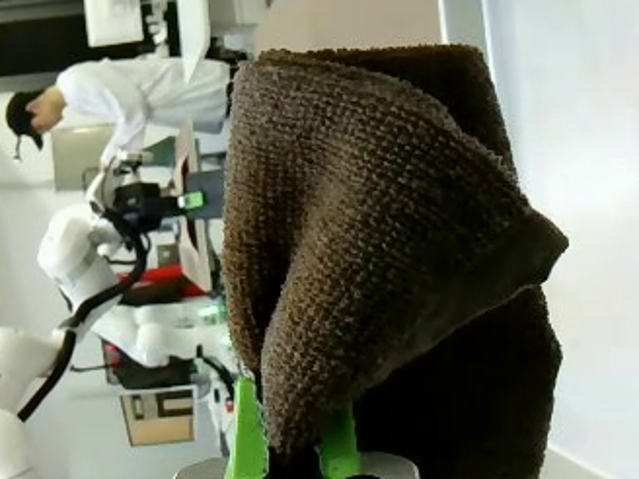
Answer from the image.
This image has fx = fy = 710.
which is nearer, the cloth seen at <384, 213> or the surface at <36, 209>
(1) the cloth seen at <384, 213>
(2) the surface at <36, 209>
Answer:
(1) the cloth seen at <384, 213>
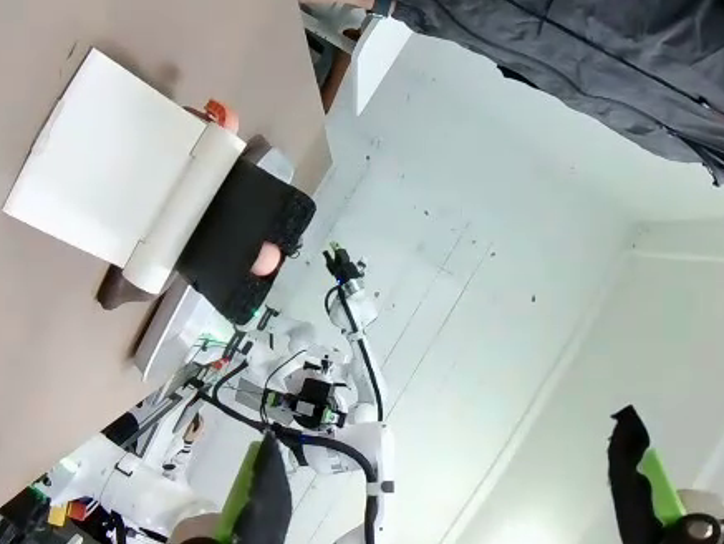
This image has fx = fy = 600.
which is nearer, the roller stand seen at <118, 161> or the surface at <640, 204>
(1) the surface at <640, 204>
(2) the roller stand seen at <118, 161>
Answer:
(2) the roller stand seen at <118, 161>
